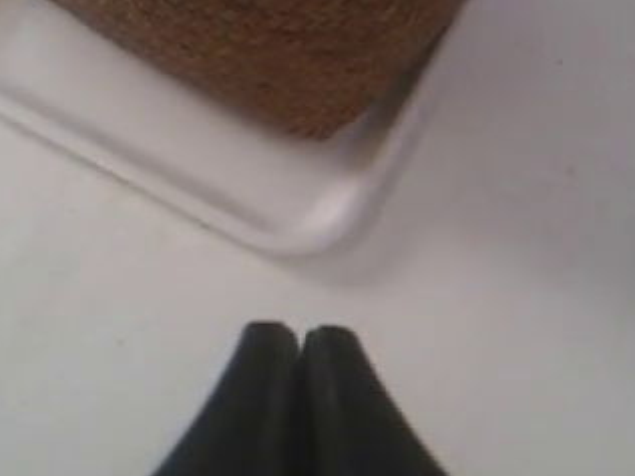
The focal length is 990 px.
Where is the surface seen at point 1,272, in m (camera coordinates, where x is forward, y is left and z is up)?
(0.361, 0.115, -0.012)

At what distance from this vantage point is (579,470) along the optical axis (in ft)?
1.15

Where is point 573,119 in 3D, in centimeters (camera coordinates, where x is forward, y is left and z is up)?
(42.3, -10.9, 5.1)

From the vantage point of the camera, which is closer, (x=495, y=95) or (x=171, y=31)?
(x=171, y=31)

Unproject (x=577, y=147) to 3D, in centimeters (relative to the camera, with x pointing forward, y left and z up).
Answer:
(41.5, -10.9, 3.8)

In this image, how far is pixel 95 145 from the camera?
15.29 inches

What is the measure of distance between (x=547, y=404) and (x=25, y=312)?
7.40 inches

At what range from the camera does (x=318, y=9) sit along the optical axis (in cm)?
31.6

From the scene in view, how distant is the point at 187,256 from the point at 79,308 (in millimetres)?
43

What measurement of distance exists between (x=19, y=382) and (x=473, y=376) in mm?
158

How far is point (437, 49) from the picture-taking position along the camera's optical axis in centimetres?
43.1

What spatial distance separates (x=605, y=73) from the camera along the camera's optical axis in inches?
17.18

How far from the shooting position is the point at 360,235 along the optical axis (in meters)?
0.38

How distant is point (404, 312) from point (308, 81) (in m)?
0.09

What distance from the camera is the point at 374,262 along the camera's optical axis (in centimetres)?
38.0

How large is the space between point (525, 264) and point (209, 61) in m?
0.14

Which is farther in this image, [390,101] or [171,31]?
[390,101]

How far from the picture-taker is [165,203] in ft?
1.25

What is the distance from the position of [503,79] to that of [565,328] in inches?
4.54

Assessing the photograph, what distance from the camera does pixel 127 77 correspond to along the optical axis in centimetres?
40.7

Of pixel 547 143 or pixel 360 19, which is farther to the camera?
pixel 547 143
